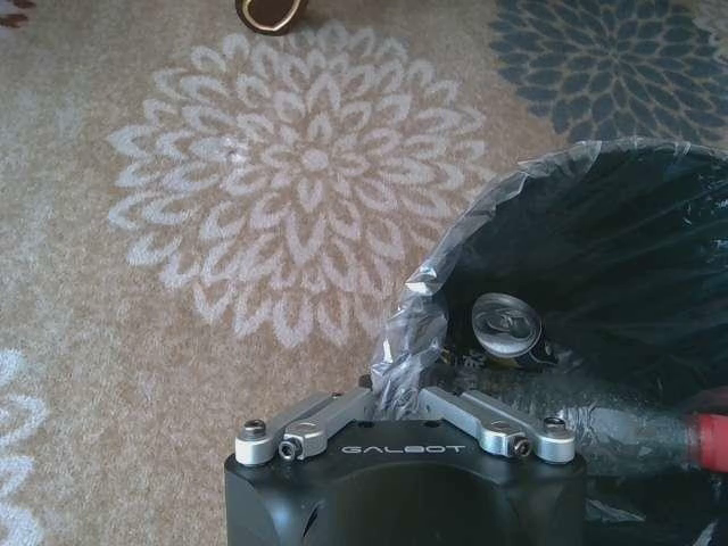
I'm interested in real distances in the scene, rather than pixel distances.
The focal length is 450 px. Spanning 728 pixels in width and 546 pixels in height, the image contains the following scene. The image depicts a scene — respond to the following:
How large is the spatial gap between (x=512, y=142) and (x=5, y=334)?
59.3 cm

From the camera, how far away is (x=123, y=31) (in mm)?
554

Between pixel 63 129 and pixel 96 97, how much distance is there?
54mm

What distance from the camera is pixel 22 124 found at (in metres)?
0.493

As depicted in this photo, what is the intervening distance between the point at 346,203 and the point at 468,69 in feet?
0.888

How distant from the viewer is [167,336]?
0.435m

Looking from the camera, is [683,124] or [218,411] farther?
[683,124]

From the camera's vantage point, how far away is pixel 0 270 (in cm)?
43.7

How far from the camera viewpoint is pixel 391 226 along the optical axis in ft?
1.664

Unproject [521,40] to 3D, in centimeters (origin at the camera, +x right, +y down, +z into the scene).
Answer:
(22.3, -34.2, 63.5)

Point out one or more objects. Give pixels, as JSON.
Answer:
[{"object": "metal can", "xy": [509, 323]}, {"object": "clear plastic liner", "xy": [415, 331]}, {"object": "red cap", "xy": [705, 438]}]

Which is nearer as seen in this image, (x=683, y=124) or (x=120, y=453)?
(x=120, y=453)

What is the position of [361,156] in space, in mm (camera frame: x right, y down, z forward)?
(-5, -147, 534)

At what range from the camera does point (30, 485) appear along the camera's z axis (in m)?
0.379

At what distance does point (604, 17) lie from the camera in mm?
672

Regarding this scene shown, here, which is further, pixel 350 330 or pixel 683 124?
pixel 683 124

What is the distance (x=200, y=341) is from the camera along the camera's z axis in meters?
0.437

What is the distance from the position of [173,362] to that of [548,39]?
0.656m
